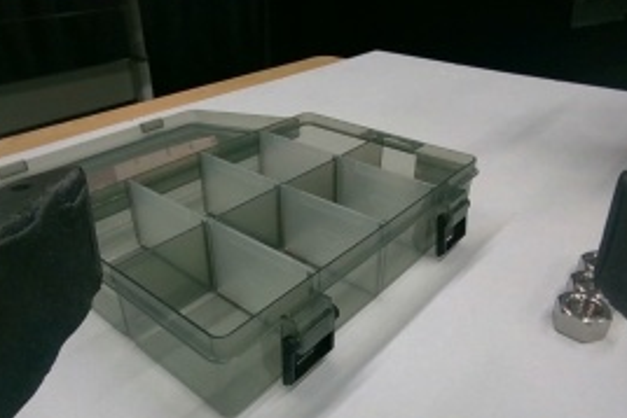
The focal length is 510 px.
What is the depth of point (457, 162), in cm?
29.3
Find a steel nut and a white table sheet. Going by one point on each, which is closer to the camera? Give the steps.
Steel nut: at (581, 311), depth ≈ 22.3 cm
White table sheet: at (455, 400), depth ≈ 18.8 cm
Comparison: 18.8 < 22.3
Answer: white table sheet
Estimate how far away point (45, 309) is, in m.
0.07
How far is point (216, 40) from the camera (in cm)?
211.2
